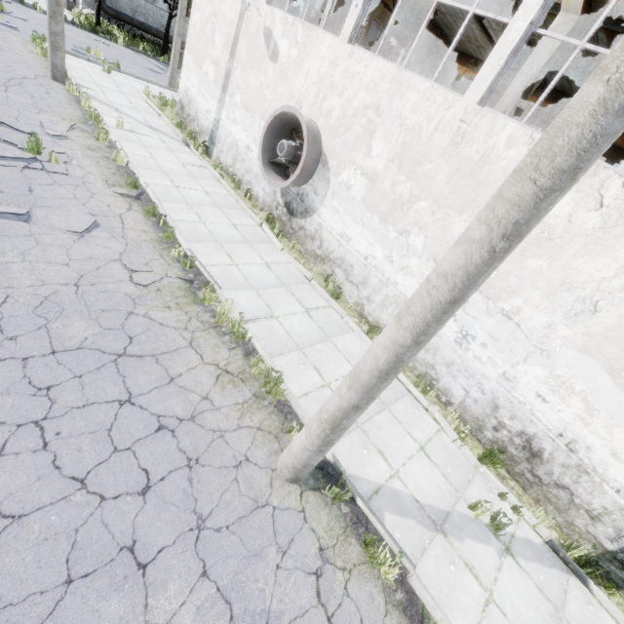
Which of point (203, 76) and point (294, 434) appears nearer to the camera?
point (294, 434)

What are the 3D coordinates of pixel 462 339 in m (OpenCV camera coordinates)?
(3.40, 0.63, 7.04)

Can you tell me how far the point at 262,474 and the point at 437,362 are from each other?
16.2 feet

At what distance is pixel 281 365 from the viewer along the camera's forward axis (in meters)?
6.25

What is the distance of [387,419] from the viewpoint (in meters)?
6.41

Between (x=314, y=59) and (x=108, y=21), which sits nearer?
(x=314, y=59)

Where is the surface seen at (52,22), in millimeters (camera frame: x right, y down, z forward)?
(-9291, -10337, 11156)

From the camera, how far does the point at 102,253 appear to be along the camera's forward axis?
6418 mm

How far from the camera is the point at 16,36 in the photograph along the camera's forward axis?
46.2 feet

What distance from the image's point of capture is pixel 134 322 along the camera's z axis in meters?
5.50

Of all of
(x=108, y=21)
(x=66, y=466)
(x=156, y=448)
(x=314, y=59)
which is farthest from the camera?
(x=108, y=21)

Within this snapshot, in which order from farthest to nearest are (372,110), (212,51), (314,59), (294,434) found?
(212,51)
(314,59)
(372,110)
(294,434)

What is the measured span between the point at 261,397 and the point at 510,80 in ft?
86.5

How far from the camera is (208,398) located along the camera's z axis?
16.5 ft

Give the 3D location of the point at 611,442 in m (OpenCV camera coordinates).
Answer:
(5.29, 2.29, 5.50)

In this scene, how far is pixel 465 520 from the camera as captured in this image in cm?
541

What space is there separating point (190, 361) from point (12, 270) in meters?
3.30

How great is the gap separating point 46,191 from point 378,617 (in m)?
9.98

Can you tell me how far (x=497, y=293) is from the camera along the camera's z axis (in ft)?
21.1

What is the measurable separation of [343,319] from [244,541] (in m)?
5.58

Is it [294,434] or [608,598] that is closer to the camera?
[294,434]

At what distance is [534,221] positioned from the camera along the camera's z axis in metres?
2.23

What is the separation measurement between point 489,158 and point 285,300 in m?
5.34
